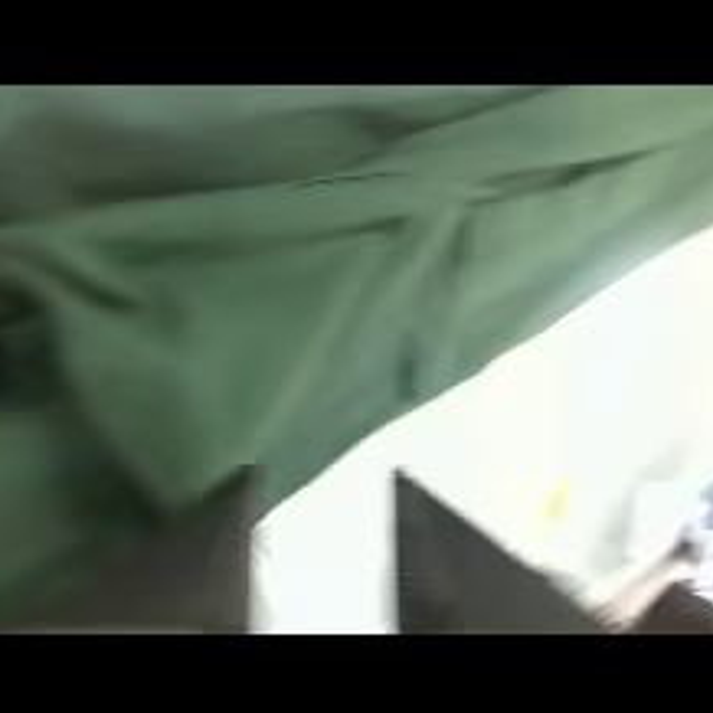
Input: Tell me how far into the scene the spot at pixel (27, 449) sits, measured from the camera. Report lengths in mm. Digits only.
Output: 233
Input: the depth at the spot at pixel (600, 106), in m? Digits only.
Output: 0.40
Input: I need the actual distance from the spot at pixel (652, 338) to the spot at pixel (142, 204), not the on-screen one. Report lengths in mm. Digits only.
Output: 424
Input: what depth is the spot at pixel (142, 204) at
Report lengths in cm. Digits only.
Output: 23
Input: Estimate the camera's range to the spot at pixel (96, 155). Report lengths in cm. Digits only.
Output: 22
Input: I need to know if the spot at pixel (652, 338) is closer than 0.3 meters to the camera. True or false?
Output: False.
